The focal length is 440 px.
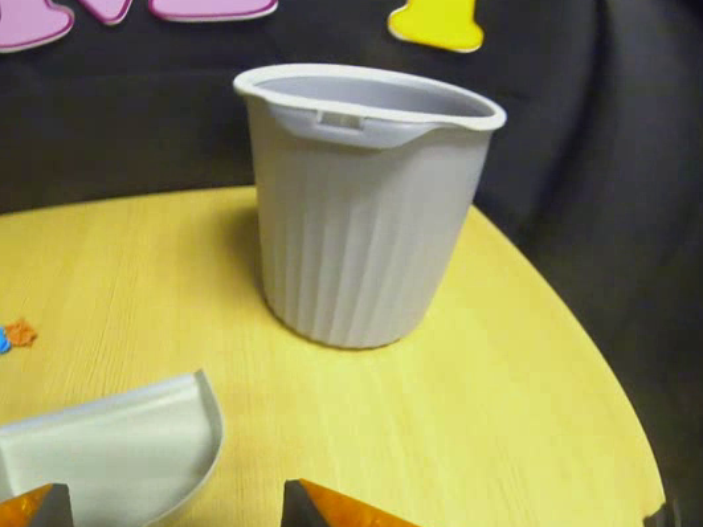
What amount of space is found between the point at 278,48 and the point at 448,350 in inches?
16.90

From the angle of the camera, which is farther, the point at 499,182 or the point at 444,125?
the point at 499,182

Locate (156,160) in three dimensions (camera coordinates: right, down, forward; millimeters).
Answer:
(-254, -167, 524)

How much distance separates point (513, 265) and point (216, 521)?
49.9cm

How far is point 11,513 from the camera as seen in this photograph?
0.249 feet

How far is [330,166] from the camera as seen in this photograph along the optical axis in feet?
0.902

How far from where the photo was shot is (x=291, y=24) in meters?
0.447

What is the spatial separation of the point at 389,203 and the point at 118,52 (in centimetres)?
38.2

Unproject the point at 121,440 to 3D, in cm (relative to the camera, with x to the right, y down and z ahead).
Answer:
(-16.4, 15.3, 25.9)

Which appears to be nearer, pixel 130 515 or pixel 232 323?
pixel 130 515

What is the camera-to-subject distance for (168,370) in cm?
33.8

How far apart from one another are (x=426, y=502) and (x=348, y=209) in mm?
248

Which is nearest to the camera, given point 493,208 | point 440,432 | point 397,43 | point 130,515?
point 130,515

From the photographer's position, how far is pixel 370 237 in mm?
312

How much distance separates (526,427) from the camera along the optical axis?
34.8 centimetres

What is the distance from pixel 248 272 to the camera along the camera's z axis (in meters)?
0.481

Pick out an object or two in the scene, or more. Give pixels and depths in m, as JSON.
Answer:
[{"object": "white ribbed bin", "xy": [362, 205], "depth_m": 0.294}, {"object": "black cloth wall", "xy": [65, 139], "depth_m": 0.444}, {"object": "dustpan", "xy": [117, 457], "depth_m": 0.246}]

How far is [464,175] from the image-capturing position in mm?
305
